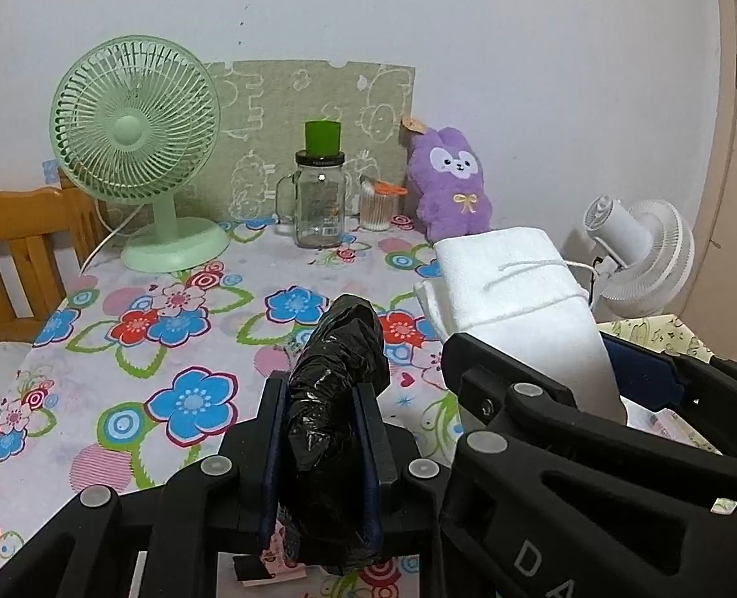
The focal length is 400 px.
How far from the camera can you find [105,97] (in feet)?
1.07

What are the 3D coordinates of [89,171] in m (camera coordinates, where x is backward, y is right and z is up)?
(-0.368, -0.327, 0.153)

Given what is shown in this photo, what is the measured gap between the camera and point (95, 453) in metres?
0.25

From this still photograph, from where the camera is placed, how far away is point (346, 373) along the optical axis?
0.364ft

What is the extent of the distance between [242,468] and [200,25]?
67.1 cm

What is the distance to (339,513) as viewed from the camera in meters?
0.08

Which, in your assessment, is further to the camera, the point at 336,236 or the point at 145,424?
the point at 336,236

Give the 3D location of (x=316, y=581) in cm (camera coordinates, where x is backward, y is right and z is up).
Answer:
(-20.0, -2.6, -17.6)

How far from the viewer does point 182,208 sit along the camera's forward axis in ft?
2.10

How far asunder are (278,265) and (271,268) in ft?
0.05

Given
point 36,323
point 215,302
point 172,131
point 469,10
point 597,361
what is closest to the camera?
point 597,361

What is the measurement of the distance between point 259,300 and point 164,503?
416mm

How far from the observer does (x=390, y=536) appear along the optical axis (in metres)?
0.06

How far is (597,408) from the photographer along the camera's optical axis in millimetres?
114

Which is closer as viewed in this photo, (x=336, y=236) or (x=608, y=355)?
(x=608, y=355)

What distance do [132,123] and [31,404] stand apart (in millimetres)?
317

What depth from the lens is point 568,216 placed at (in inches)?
34.10
